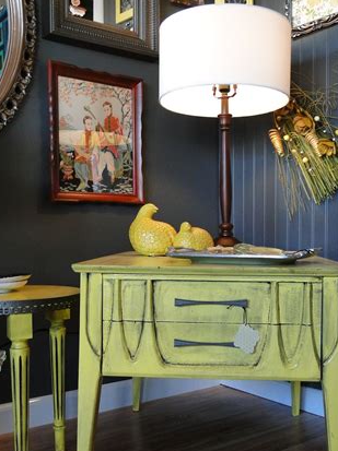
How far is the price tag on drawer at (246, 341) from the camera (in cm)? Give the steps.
Edge pixels: (252, 327), (241, 351)
Physical size ≈ 6.7 cm
Apparent size = √((252 − 241)² + (351 − 327)²) = 26 px
Focal length ≈ 530 px
Depth = focal length × physical size / apparent size = 530 × 6.7 / 26 = 136.6 cm
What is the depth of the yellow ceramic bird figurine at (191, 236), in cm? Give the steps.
Edge pixels: (174, 238), (213, 238)
Physical size ≈ 12.8 cm
Apparent size = 213 − 174 = 39 px
Depth = focal length × physical size / apparent size = 530 × 12.8 / 39 = 173.9 cm
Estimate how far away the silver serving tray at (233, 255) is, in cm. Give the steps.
Edge pixels: (168, 256), (313, 256)
Physical size ≈ 38.2 cm
Apparent size = 313 − 168 = 145 px
Depth = focal length × physical size / apparent size = 530 × 38.2 / 145 = 139.6 cm
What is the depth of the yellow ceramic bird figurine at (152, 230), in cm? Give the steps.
Edge pixels: (151, 203), (151, 256)
Physical size ≈ 17.9 cm
Apparent size = 256 − 203 = 53 px
Depth = focal length × physical size / apparent size = 530 × 17.9 / 53 = 179.0 cm
